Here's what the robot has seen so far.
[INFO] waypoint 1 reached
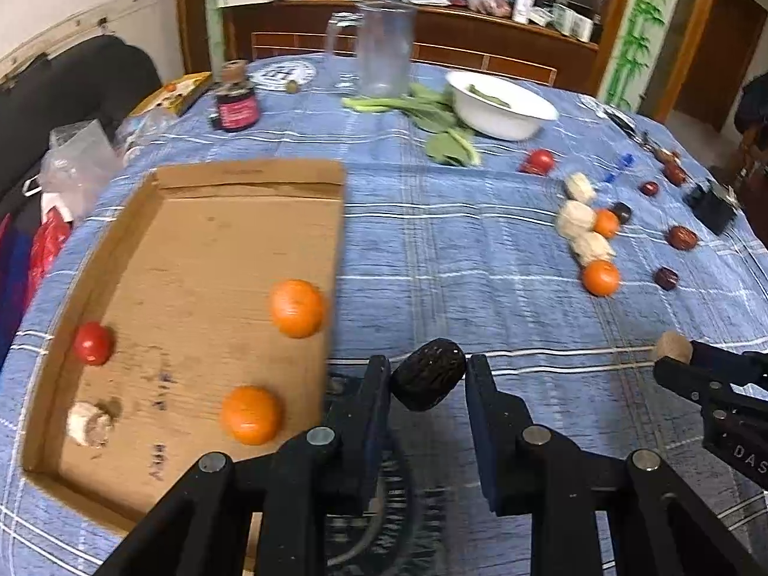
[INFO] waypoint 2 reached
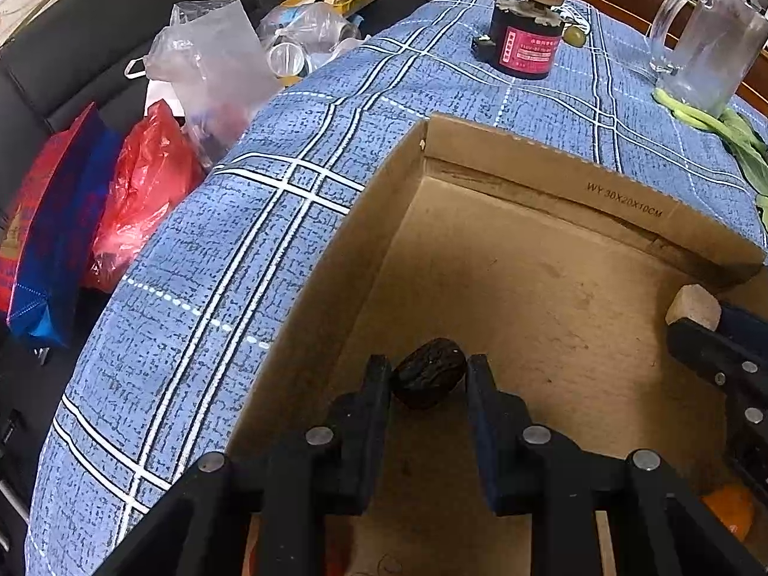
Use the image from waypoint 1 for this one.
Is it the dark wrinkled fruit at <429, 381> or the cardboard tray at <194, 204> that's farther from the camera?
The cardboard tray is the more distant one.
